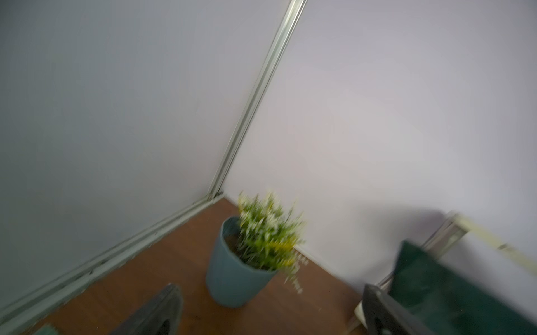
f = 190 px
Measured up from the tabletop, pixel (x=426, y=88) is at 21.1 inches.
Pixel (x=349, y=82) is 18.3 inches above the tabletop.
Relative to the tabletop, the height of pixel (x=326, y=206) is 6.2 inches.
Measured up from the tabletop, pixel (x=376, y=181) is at 11.8 inches.
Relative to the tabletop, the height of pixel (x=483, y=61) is 24.7 inches.
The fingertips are 10.4 inches off the tabletop.
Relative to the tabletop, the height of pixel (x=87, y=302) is 0.0 inches.
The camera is 13.3 inches above the tabletop.
